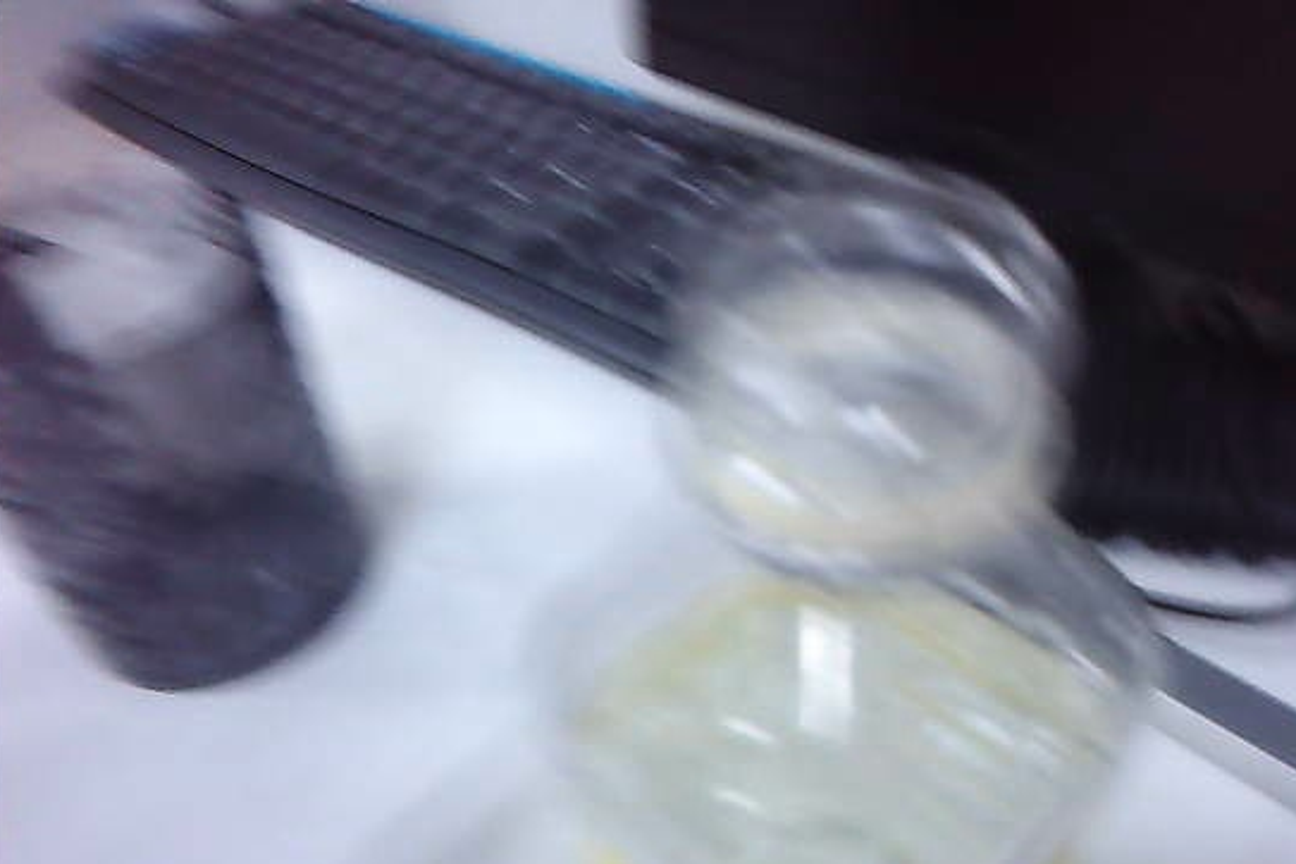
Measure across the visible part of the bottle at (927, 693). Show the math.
Actual span: about 13.1 cm
Endpoints: (625, 592), (1111, 756)
Span in pixels = sqrt((1111 - 625)^2 + (756 - 592)^2) = 513 px
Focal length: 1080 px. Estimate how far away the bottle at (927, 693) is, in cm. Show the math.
Depth = focal length * actual span / span in pixels = 1080 * 13.1 / 513 = 27.6 cm
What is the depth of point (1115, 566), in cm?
28.8
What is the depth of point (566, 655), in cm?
28.0
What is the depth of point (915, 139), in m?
0.27
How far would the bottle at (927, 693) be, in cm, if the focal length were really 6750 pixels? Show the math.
Depth = focal length * actual span / span in pixels = 6750 * 13.1 / 513 = 172.4 cm
